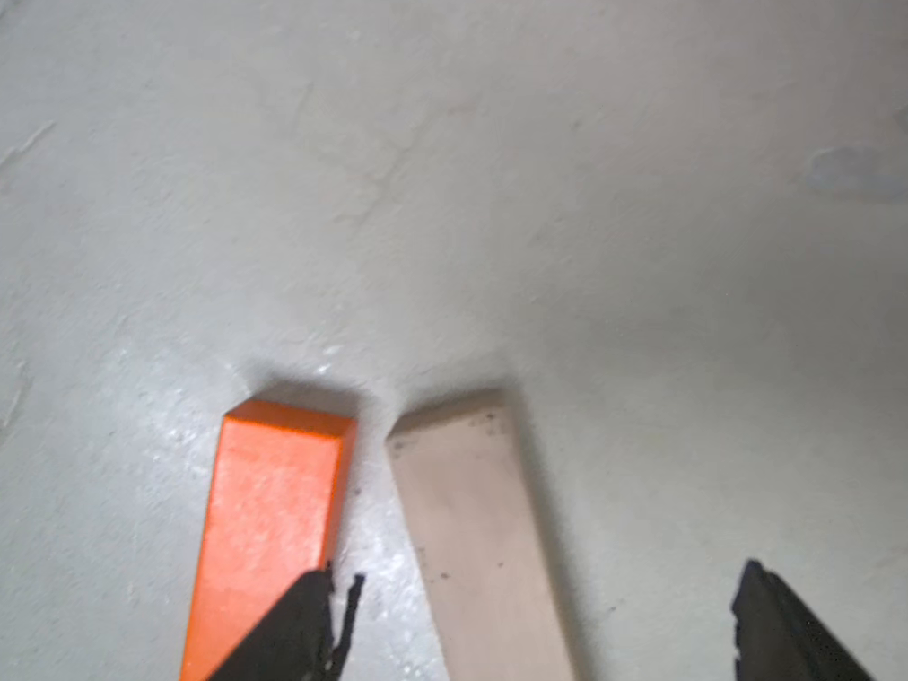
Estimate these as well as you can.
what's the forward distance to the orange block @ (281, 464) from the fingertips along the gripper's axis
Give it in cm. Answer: Around 4.6 cm.
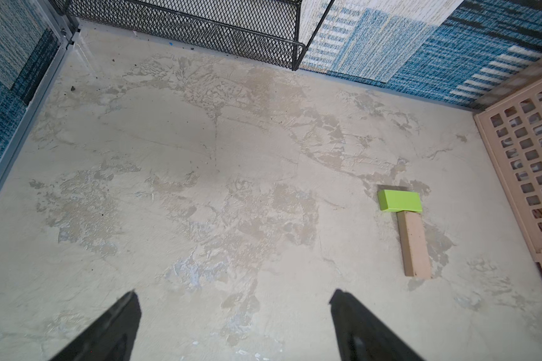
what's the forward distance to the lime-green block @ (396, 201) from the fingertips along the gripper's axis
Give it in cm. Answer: Around 21.8 cm.
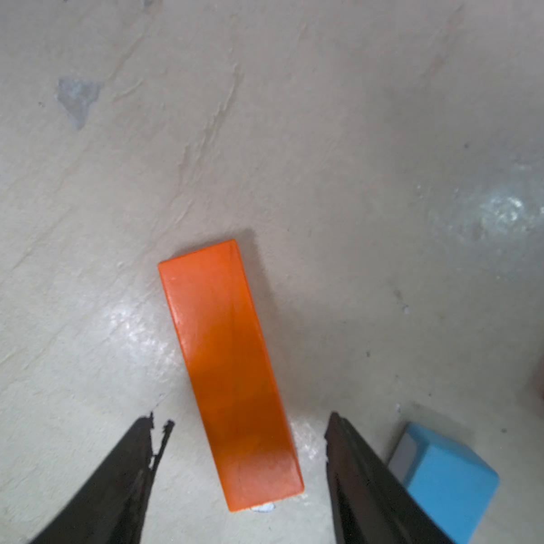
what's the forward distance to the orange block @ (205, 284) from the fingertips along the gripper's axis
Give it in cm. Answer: Around 2.8 cm.
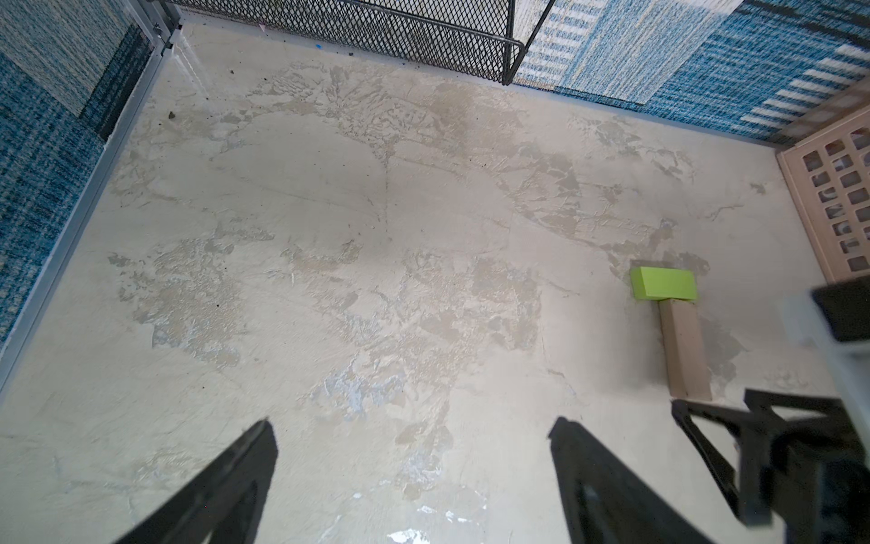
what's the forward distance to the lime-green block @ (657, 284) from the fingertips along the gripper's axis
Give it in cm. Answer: Around 20.9 cm.
